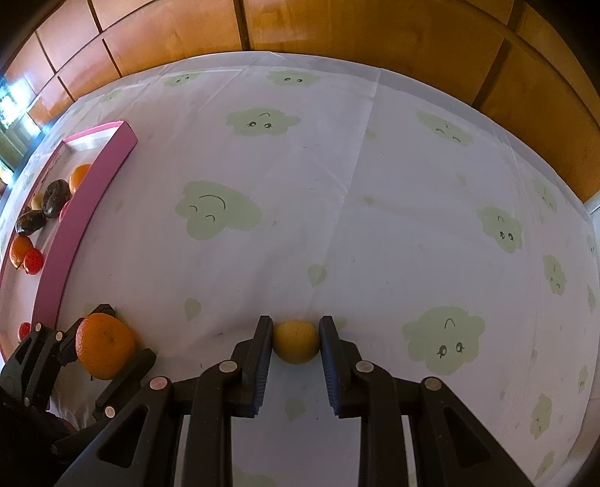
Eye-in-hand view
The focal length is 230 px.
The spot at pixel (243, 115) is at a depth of 18.4 cm.
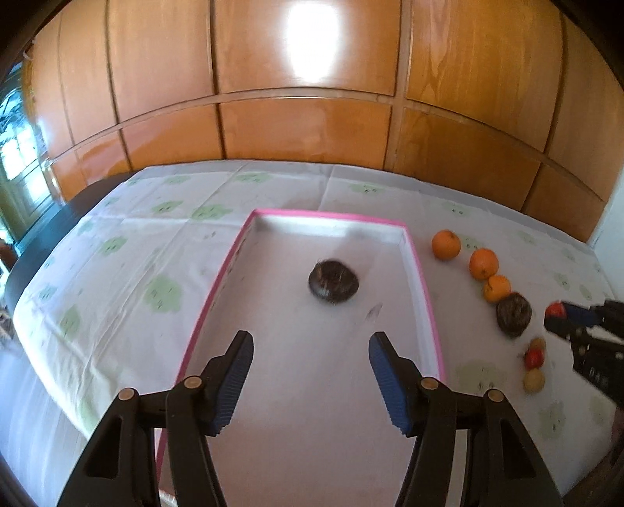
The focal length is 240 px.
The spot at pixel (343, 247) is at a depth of 28.3 cm.
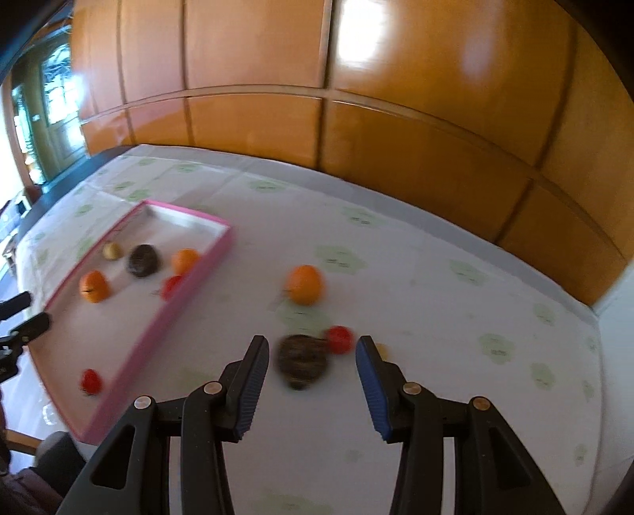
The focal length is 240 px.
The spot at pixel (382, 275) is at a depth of 29.4 cm.
